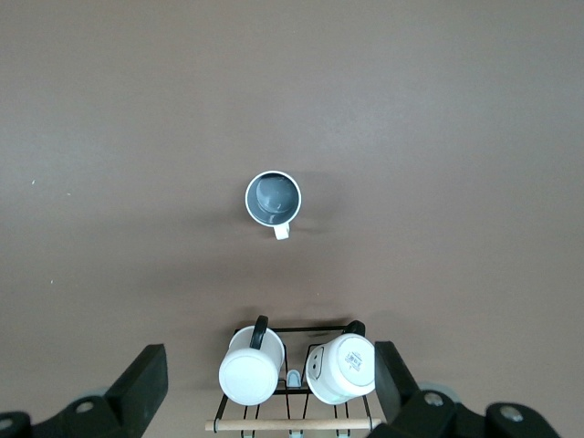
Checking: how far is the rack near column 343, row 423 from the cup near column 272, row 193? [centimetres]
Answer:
36.3 cm.
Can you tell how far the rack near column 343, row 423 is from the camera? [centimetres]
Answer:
48.9 cm.
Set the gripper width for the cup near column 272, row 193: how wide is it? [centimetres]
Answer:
8.8 cm.
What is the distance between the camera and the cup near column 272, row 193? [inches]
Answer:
23.6 in.
